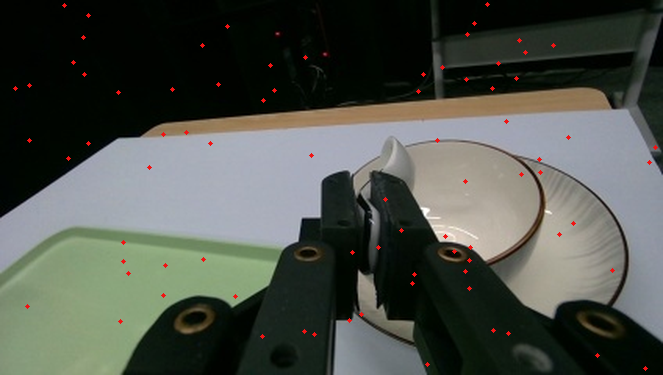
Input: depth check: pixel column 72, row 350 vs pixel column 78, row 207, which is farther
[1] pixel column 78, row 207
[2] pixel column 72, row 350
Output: [1] pixel column 78, row 207
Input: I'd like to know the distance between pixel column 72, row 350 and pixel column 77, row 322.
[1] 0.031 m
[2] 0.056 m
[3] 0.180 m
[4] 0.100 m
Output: [1] 0.031 m
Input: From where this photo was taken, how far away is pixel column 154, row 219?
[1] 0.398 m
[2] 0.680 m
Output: [1] 0.398 m
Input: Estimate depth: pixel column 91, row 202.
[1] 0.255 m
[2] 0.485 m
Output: [2] 0.485 m
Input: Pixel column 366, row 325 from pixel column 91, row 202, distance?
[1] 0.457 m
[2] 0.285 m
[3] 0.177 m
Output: [1] 0.457 m
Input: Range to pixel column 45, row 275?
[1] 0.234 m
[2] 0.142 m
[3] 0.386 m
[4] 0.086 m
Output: [3] 0.386 m
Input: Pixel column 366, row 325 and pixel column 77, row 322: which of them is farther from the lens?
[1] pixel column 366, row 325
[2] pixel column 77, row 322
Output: [2] pixel column 77, row 322
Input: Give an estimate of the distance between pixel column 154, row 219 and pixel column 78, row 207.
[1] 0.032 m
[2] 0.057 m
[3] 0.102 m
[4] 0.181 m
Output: [4] 0.181 m
